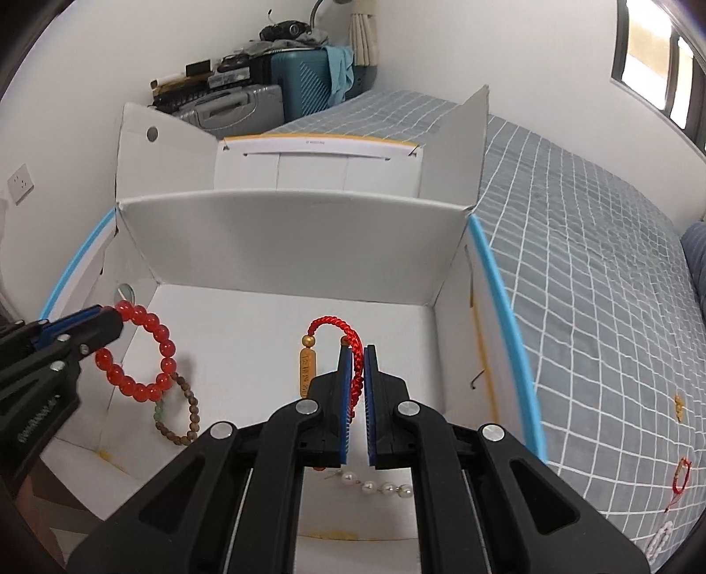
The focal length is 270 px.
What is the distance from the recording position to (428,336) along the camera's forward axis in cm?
25.0

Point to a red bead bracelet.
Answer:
(165, 353)

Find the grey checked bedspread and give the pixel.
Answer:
(595, 287)

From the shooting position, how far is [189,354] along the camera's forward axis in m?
0.218

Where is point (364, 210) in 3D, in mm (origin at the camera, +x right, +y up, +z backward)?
(3, 56, -195)

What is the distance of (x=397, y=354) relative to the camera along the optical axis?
23.7 centimetres

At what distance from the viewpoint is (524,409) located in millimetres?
98

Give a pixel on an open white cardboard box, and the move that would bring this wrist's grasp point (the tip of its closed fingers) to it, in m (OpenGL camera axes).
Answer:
(291, 247), offset (-0.060, 0.071, -0.095)

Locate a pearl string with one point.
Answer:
[379, 485]

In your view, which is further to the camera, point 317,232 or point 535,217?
point 535,217

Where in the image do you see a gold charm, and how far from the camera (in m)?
(308,364), 0.145 m

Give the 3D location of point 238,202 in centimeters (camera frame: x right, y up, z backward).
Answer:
(-9.5, 6.6, -19.0)

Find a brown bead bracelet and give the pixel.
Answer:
[191, 408]

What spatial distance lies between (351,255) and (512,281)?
220 millimetres

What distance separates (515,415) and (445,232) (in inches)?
5.65

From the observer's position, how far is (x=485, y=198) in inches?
18.59

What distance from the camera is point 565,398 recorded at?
0.667 ft

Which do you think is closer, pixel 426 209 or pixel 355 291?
pixel 426 209

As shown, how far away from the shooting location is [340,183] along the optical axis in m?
0.395

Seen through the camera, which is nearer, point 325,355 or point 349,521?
point 349,521

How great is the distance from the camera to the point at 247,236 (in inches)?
8.49

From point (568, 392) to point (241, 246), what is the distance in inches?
14.01

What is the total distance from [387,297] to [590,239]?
51.2 centimetres
